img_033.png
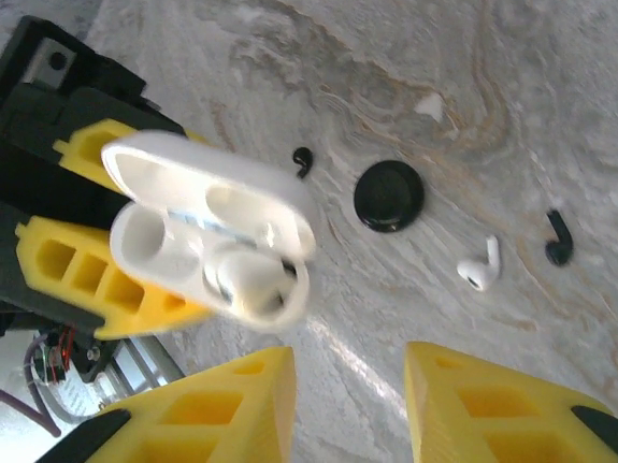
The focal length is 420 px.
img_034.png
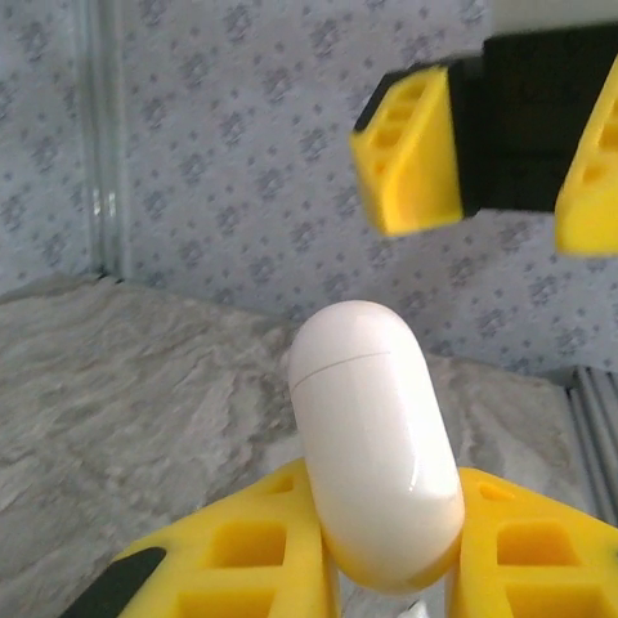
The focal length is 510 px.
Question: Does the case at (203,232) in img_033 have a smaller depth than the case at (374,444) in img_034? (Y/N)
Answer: N.

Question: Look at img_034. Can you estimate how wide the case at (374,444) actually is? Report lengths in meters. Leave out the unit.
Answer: 0.019

